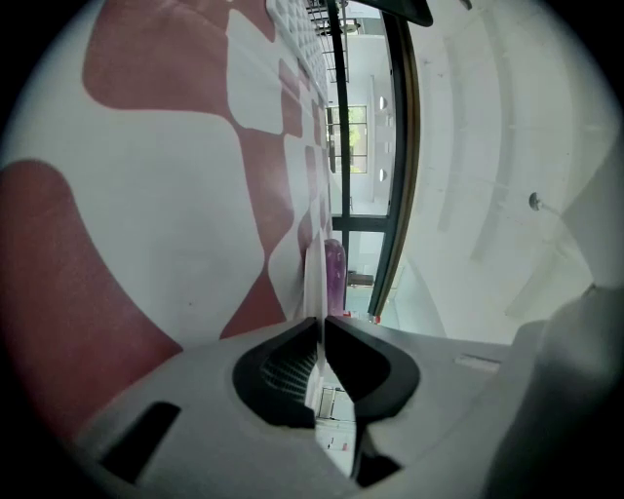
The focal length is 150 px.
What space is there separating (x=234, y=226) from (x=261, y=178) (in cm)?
4.3

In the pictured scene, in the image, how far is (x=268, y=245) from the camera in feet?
0.361

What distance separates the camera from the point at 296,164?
15.8 centimetres

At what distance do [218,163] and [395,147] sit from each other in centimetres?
53.7

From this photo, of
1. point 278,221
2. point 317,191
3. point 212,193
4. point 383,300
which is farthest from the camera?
point 383,300

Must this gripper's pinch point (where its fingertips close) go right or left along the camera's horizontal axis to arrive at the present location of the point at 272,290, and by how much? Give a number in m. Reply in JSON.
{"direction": "left", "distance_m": 0.043}

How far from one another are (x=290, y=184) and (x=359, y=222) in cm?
47.7

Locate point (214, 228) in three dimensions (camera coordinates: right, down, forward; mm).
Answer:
(-46, -9, 60)

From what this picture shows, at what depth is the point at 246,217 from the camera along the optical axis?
0.270 feet

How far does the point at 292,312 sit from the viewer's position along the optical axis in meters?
0.160

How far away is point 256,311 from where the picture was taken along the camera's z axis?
9.5 centimetres

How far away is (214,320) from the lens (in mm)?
58

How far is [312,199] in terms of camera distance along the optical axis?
0.234m

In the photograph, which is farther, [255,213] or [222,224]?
[255,213]

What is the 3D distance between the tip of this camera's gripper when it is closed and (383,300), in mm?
787

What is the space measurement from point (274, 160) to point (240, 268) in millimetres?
90

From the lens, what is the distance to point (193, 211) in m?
0.048

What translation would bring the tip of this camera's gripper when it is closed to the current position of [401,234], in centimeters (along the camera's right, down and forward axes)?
(33.4, -10.6, 42.7)

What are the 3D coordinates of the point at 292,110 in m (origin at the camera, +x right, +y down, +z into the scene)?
(-0.026, -0.153, 0.129)

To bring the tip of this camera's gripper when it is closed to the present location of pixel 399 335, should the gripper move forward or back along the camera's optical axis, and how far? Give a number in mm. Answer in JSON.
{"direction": "back", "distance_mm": 43}

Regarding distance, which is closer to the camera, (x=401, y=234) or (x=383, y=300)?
(x=401, y=234)

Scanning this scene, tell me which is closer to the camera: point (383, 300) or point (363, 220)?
point (363, 220)

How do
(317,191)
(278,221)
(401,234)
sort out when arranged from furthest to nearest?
(401,234), (317,191), (278,221)

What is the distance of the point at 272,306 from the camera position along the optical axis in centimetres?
11.7

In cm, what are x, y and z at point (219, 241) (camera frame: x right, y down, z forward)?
(-4.5, -0.3, 6.3)

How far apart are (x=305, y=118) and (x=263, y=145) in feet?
0.471

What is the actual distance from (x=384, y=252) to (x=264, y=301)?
611 mm
